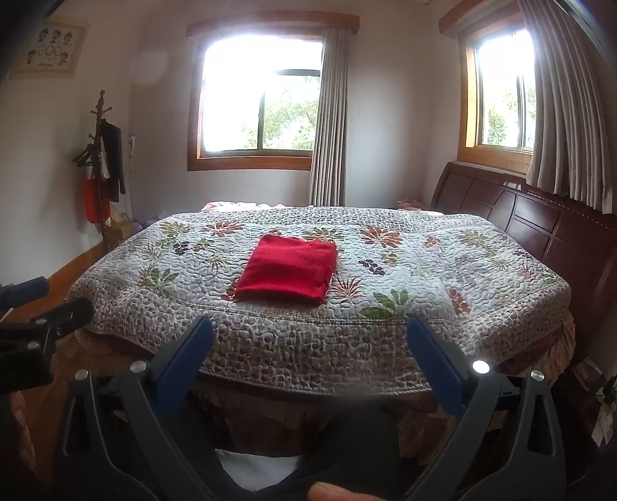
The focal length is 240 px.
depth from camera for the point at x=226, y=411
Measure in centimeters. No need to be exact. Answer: 44 cm
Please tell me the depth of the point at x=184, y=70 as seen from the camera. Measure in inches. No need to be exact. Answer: 72 in
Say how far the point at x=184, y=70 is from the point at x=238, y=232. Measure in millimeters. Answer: 2589 mm
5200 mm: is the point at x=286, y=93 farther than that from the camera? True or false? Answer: False
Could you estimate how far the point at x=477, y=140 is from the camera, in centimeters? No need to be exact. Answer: 153 cm
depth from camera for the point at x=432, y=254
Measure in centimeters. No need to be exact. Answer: 75 cm
